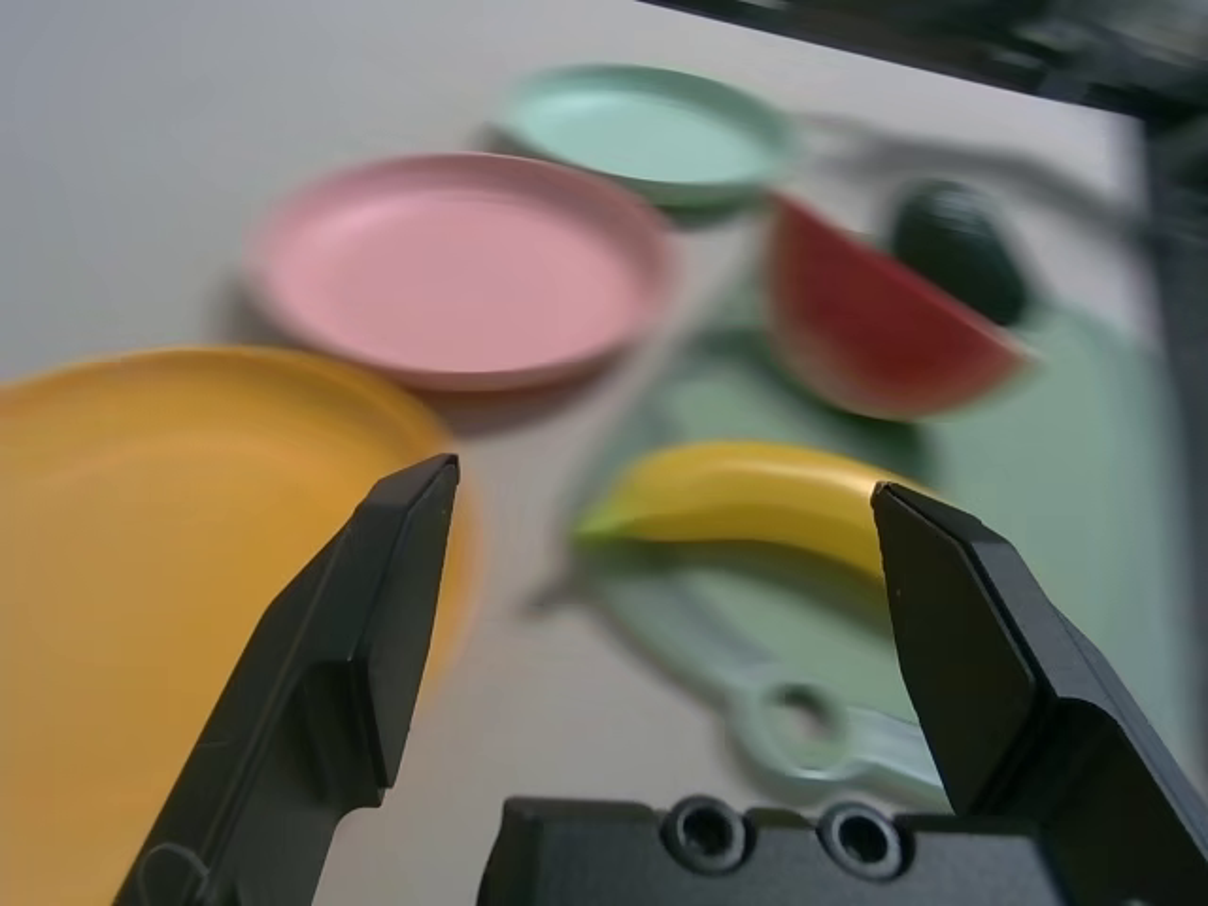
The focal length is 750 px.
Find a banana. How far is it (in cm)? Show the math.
Pixel: (789, 495)
Edge pixels: (742, 540), (755, 443)
Size in pixels = √((755 - 742)² + (540 - 443)²) = 98 px
Physical size ≈ 3.5 cm
Distance = focal length × physical size / size in pixels = 750 × 3.5 / 98 = 26.8 cm
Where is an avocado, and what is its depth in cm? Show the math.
Pixel: (946, 236)
Edge pixels: (902, 201), (1027, 285)
Size in pixels = √((1027 - 902)² + (285 - 201)²) = 151 px
Physical size ≈ 7.5 cm
Distance = focal length × physical size / size in pixels = 750 × 7.5 / 151 = 37.3 cm
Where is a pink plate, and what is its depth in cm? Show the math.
Pixel: (450, 272)
Edge pixels: (253, 271), (669, 271)
Size in pixels = 669 - 253 = 416 px
Physical size ≈ 19.3 cm
Distance = focal length × physical size / size in pixels = 750 × 19.3 / 416 = 34.8 cm
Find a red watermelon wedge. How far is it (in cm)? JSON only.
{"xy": [878, 340], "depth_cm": 30.5}
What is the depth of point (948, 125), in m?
0.56
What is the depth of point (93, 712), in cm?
21.0
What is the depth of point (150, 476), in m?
0.26
